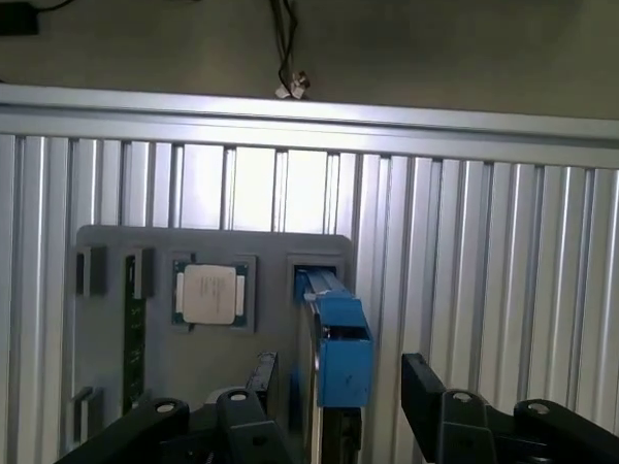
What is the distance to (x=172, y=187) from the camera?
30.9cm

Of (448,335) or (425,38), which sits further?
(425,38)

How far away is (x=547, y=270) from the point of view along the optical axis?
313 millimetres

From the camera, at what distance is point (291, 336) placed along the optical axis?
11.95 inches

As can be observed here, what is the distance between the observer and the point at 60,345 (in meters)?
0.307

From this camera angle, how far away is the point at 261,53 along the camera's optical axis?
1.132 metres

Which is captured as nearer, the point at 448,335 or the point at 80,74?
the point at 448,335

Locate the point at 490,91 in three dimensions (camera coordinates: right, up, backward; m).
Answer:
(0.505, 0.393, -1.133)

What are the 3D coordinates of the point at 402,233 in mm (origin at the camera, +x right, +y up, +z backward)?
(71, -1, -311)

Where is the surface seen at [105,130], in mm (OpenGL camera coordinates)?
(-153, 76, -305)

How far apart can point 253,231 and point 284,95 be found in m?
0.554

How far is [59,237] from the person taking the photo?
0.306m

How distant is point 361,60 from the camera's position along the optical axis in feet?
3.714

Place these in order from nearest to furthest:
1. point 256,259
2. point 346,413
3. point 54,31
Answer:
point 346,413
point 256,259
point 54,31

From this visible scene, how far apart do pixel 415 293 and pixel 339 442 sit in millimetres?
173

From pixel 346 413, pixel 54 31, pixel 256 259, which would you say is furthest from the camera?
pixel 54 31

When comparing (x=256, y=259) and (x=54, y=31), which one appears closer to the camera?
(x=256, y=259)

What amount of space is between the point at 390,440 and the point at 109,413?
8.49 inches

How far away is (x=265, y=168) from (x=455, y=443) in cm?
25.5

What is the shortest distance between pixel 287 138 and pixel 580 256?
24.5cm

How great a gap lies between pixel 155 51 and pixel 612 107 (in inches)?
50.79

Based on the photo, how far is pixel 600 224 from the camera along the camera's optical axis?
1.030ft

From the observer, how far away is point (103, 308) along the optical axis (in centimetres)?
30.1
